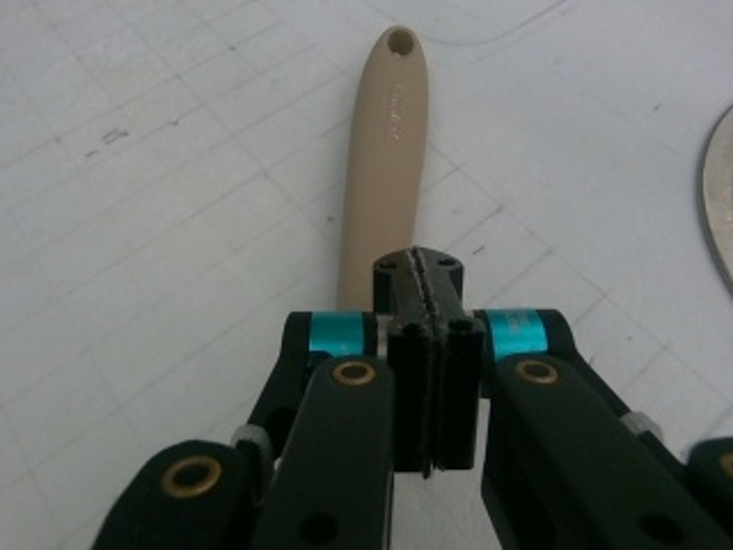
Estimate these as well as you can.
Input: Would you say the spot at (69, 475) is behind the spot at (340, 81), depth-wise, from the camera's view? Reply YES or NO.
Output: NO
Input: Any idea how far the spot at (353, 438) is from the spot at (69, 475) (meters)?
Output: It's about 0.100 m.
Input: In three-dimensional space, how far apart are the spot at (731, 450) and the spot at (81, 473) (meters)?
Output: I'd say 0.129 m.
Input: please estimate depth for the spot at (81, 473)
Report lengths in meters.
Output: That's 0.118 m.
